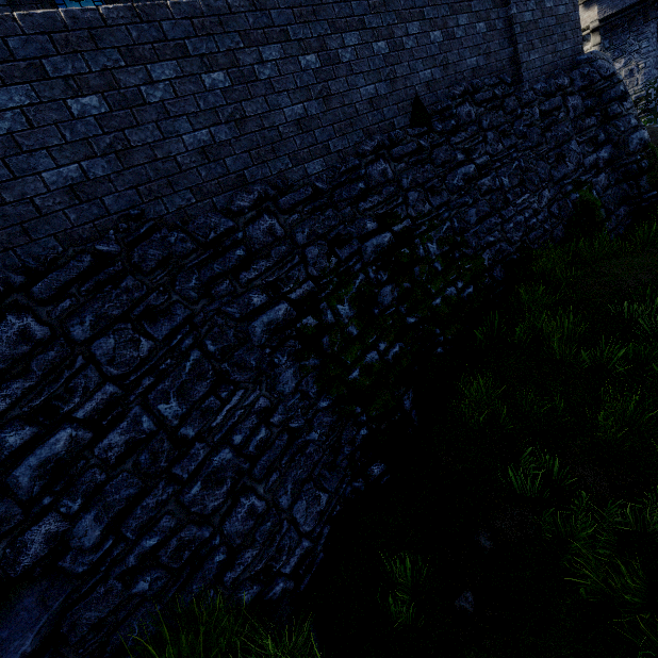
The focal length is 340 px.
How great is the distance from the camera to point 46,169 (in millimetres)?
3424

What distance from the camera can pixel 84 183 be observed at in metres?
3.60

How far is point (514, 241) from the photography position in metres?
7.04

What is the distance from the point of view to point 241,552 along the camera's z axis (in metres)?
4.10

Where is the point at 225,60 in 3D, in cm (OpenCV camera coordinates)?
(-129, -336, 424)

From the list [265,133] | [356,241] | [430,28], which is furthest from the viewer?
[430,28]

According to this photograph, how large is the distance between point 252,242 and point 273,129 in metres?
1.63

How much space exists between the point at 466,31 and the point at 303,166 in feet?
16.1

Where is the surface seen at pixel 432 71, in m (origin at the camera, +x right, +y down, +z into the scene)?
(1.91, -4.73, 6.21)

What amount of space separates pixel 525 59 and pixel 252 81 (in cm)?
690

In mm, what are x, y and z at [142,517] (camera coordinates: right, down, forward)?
(-2009, 2030, 3697)

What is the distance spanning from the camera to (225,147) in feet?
14.3

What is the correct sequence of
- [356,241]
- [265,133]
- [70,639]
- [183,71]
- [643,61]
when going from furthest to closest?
[643,61] > [356,241] > [265,133] > [183,71] > [70,639]

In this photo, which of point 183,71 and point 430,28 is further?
point 430,28

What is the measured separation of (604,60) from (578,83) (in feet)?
4.62

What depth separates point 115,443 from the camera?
3644mm

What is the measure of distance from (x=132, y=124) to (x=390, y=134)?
12.9 feet

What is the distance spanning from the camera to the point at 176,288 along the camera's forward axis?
4.06 meters

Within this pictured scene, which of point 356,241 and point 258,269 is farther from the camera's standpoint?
point 356,241

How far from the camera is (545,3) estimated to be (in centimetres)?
785

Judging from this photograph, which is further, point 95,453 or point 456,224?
point 456,224

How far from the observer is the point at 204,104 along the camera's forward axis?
13.7 ft

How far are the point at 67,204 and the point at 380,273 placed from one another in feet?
13.4
